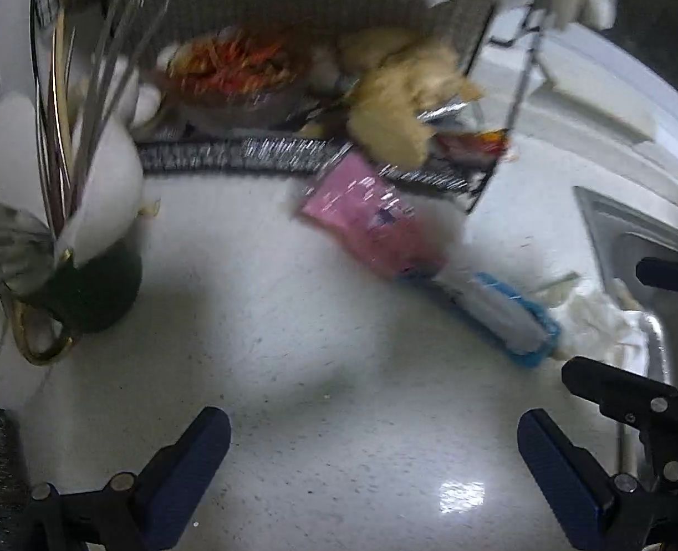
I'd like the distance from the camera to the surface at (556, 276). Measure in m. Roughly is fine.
I'd estimate 0.23 metres.

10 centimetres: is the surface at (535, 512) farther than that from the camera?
yes

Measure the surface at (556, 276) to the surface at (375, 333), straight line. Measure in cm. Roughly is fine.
~16 centimetres

